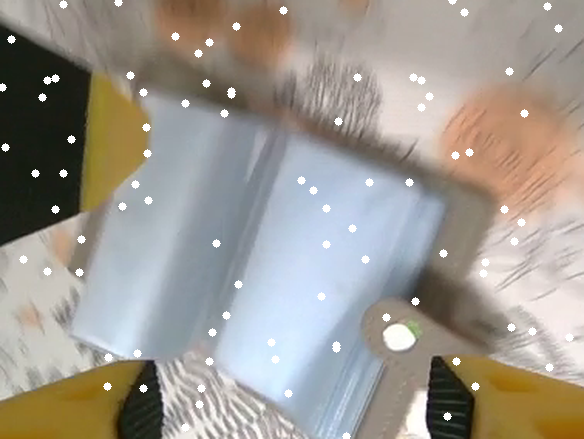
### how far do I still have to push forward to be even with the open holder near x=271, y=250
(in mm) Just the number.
117

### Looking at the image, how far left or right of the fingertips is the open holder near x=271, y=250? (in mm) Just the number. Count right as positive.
-7

